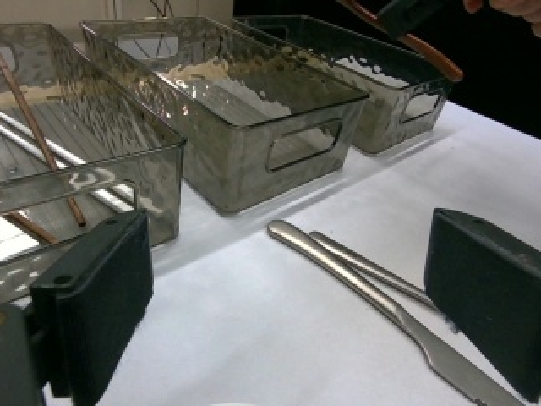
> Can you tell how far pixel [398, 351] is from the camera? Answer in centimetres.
It's about 21.5 cm away.
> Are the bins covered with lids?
No, they're open.
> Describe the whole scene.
Three smoky, see-through bins with cut-out handles stand in a row on a white surface, and the left one holds some thin brown and pale sticks. In front of them lie a metal knife and another metal utensil partly behind it, between two dark gripper jaws. At the top right, a hand and another dark gripper are partly in view, with a long brown item near the right bin.
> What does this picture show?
A robot or hand-held gripper's dark jaws are open over a white table with metal cutlery on it and smoky see-through bins behind.
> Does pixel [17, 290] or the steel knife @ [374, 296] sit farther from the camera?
The steel knife @ [374, 296] lies farther out.
